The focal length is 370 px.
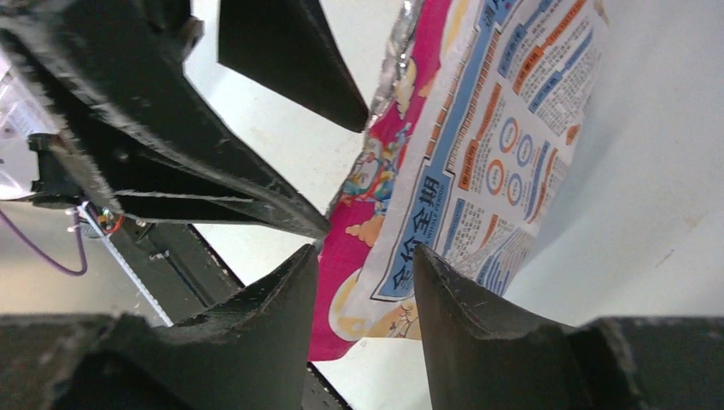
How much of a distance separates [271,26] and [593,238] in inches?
15.92

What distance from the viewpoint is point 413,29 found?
157 millimetres

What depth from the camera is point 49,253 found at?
60.0 centimetres

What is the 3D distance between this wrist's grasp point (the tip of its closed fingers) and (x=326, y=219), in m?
0.020

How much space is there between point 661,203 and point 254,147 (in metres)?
0.493

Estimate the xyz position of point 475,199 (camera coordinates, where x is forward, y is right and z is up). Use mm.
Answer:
(234, 70, 4)

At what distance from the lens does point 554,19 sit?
0.224 meters

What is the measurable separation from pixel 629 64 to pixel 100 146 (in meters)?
0.490

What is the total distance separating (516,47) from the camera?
225 mm

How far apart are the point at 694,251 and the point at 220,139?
1.571ft

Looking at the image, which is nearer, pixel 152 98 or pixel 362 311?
pixel 152 98

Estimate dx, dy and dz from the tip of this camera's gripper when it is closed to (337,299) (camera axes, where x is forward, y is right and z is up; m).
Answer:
(0.029, -0.013, -0.027)

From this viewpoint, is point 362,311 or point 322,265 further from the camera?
point 362,311

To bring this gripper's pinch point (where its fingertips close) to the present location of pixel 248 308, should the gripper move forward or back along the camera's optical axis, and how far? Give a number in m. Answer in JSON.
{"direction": "back", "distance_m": 0.067}

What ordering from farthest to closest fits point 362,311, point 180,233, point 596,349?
point 180,233 → point 362,311 → point 596,349

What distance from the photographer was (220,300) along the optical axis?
0.519 meters

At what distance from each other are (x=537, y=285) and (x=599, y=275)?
2.59 inches

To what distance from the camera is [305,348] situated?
0.399 ft

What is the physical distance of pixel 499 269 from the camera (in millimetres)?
320

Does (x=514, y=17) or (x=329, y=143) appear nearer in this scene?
(x=514, y=17)

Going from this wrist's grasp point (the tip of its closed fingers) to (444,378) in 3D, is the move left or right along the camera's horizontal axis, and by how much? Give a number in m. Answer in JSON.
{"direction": "right", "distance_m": 0.020}

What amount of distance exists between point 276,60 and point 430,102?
2.95 inches

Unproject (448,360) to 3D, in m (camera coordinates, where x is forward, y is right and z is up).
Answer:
(0.084, 0.019, -0.036)

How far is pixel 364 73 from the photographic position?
47.4cm

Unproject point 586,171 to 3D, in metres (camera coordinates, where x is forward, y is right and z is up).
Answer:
(0.408, 0.248, 0.038)

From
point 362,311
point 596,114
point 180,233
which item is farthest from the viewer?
point 180,233

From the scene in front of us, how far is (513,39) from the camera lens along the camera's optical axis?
22.0 centimetres
